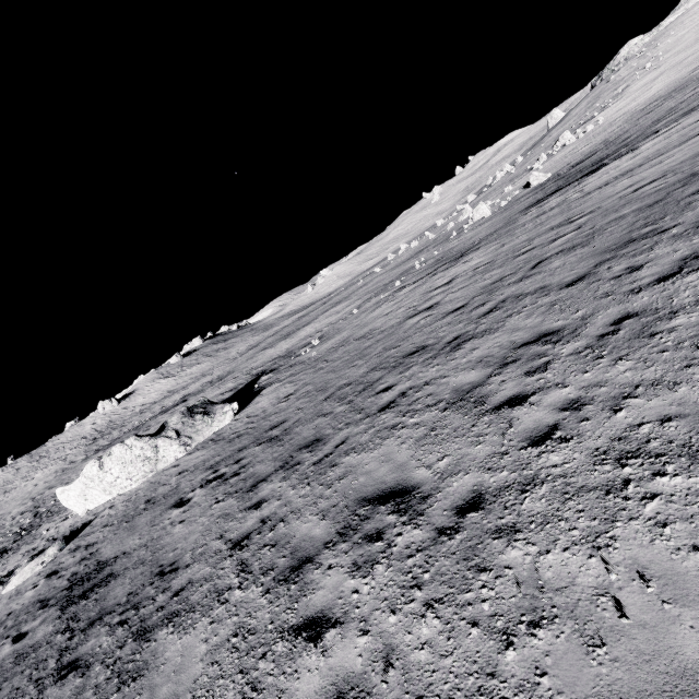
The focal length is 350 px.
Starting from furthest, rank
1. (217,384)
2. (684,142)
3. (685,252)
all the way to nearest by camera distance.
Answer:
1. (217,384)
2. (684,142)
3. (685,252)

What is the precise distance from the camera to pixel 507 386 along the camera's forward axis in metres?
6.02

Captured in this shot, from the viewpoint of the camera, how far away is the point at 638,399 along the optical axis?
4.16 m

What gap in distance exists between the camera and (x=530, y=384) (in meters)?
5.66

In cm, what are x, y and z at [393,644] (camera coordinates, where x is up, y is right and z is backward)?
(-285, 43, -337)

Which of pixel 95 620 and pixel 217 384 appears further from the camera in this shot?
pixel 217 384

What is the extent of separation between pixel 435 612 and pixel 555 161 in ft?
156

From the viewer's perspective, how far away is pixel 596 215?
11.9m

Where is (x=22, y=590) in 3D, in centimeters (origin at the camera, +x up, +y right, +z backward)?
(-846, -1149, -1228)

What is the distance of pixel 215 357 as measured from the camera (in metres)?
77.3

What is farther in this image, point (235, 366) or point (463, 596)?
point (235, 366)

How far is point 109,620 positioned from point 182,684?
3963mm

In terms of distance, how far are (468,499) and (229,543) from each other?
513cm

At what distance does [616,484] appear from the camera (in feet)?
11.3

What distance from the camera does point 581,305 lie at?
22.8ft

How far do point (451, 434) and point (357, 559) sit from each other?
240 cm

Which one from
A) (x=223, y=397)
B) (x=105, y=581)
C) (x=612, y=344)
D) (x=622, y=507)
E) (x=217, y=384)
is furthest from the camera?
(x=217, y=384)

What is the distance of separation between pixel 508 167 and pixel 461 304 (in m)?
68.7

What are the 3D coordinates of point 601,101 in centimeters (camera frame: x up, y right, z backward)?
(3526, 3572, -4959)

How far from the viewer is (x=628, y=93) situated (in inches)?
1693

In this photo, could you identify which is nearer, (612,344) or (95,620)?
(612,344)

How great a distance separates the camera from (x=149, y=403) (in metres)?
65.1

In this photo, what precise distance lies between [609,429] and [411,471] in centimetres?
273
